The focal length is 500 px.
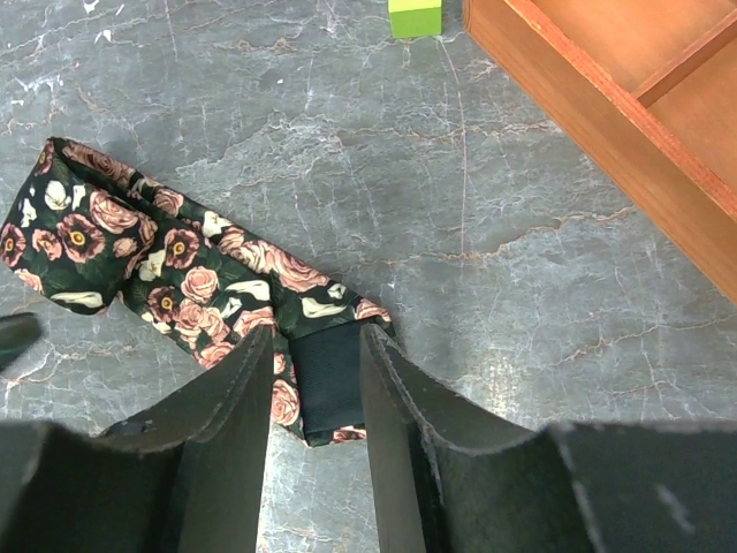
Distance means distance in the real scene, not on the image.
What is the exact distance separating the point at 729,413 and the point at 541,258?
0.325 ft

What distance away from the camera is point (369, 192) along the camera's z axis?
10.14 inches

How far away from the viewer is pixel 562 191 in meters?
0.243

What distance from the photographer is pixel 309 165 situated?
0.264m

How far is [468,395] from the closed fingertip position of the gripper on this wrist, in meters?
0.118

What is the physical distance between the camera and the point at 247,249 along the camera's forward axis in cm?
25.8

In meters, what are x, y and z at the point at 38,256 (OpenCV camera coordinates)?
(-0.164, -0.010, 0.231)

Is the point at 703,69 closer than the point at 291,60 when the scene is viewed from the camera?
Yes

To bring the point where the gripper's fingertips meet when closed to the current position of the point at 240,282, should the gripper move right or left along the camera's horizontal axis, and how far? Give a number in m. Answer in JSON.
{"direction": "left", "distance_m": 0.050}

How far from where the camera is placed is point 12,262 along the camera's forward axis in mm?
232

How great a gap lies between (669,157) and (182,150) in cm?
23.4

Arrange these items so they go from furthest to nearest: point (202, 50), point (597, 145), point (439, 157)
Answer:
point (202, 50), point (439, 157), point (597, 145)

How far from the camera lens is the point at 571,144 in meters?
0.245

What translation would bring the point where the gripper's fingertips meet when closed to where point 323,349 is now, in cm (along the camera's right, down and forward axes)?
(-0.7, 1.9, 9.9)

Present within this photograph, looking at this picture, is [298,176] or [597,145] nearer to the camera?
[597,145]

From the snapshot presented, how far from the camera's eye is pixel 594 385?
23.3 centimetres

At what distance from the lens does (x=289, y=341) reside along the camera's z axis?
0.824ft

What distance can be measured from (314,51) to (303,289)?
131 mm

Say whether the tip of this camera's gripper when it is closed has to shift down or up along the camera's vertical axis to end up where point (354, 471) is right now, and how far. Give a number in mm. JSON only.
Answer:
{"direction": "down", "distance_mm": 79}

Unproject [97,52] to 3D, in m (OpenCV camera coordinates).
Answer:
(-0.168, -0.139, 0.293)

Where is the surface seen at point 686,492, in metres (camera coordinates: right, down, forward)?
(0.020, 0.013, 0.033)

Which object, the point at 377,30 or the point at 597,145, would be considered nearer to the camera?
the point at 597,145

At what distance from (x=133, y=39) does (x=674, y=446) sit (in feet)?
1.117

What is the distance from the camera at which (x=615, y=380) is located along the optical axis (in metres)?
0.232

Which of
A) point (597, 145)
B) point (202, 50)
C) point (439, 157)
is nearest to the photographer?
point (597, 145)

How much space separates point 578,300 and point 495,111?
0.326ft

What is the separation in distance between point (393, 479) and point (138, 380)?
228 mm
